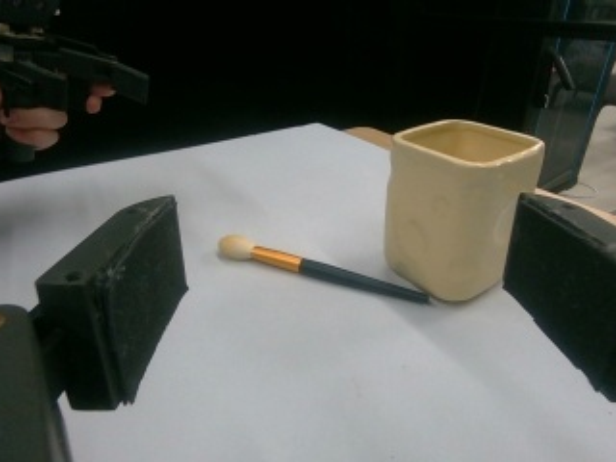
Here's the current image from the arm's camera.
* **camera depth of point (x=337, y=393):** 24 cm
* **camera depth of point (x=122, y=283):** 8 cm
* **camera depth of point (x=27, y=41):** 34 cm
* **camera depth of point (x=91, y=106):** 38 cm
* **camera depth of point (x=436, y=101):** 136 cm
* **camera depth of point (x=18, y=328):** 6 cm
